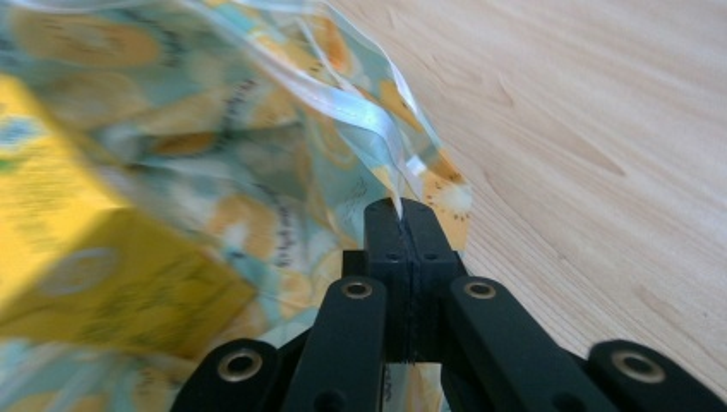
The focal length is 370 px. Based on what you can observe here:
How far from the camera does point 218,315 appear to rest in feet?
0.518

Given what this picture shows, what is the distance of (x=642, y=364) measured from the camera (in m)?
0.054

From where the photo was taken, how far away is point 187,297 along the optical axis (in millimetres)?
133

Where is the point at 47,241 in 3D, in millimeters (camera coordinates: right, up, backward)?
(-70, -8, -82)

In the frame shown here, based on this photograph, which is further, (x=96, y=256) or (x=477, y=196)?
(x=477, y=196)

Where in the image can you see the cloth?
(378,129)

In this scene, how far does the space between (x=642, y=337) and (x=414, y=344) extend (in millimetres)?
145

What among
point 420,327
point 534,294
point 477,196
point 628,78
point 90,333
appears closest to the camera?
point 420,327

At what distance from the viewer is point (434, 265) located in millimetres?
79

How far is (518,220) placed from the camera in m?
0.193

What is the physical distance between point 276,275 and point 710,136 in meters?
0.250

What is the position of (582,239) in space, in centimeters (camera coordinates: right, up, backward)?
(11.0, -1.7, -18.7)

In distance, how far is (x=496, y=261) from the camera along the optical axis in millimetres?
184

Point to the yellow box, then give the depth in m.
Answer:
(78, 258), 0.085 m

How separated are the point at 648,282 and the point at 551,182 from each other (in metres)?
0.065

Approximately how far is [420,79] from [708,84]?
0.172 m

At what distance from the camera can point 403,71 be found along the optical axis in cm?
23.8

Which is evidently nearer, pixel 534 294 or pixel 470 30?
pixel 534 294

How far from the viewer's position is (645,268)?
0.588ft
